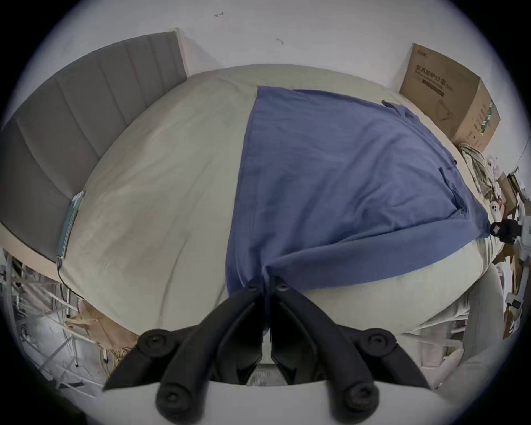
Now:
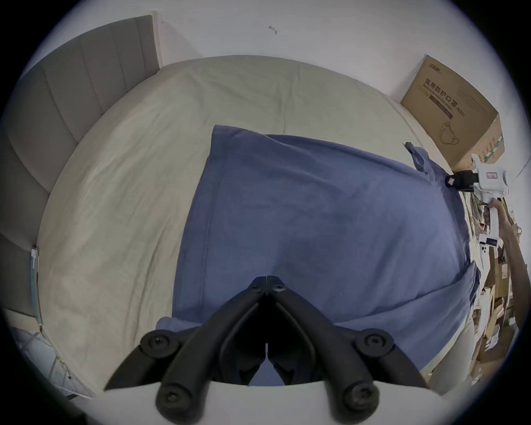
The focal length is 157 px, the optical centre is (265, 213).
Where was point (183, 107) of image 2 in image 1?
[226, 94]
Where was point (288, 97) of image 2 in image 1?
[299, 87]
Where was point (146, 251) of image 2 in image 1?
[218, 150]
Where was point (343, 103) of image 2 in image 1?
[341, 89]
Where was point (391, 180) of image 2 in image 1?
[379, 126]
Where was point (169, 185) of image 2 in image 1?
[231, 124]
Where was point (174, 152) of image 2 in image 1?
[230, 112]
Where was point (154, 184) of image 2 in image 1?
[220, 125]
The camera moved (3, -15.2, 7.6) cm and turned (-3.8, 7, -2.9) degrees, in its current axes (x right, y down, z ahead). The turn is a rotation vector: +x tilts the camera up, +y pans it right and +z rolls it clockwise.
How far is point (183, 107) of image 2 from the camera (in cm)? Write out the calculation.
Match in image 1: (226, 94)
Lens distortion: too large to triangulate
Depth by eye ≈ 23.6 cm
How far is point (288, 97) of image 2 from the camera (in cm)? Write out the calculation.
Match in image 1: (299, 87)
Lens distortion: too large to triangulate
Depth by eye ≈ 28.4 cm
